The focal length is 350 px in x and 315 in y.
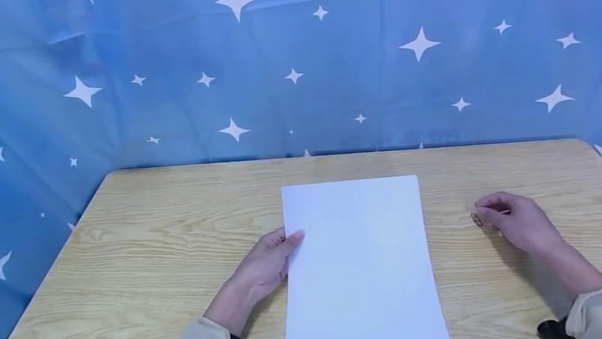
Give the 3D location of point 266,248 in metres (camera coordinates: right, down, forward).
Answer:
(-0.049, 0.124, 0.520)

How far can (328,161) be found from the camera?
738 millimetres

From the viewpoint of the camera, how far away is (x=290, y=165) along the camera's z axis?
0.741 m

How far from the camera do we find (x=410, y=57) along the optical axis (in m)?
0.583

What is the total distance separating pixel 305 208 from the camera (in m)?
0.551

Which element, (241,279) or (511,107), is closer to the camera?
(241,279)

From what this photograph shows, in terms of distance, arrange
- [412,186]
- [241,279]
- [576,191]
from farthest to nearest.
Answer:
[576,191] > [412,186] > [241,279]

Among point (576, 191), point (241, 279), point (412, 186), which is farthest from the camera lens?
point (576, 191)

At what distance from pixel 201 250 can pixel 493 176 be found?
1.759ft

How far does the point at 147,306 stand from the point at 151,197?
0.241m

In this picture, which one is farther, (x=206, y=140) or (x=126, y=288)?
(x=206, y=140)

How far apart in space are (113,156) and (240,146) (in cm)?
26.2

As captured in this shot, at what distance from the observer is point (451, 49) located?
1.881ft

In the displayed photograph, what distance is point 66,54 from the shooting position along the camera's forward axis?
1.829ft

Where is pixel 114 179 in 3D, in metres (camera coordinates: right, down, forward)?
(-0.396, 0.022, 0.755)

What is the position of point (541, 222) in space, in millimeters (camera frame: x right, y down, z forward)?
(321, 77, 480)

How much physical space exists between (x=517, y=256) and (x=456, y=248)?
8.3cm

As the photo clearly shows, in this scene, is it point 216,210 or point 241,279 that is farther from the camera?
point 216,210

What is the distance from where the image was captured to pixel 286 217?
555 mm

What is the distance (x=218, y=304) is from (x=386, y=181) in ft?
0.977

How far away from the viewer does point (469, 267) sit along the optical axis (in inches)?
21.16

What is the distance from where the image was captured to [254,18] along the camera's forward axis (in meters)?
0.523

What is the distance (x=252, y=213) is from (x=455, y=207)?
35.4cm
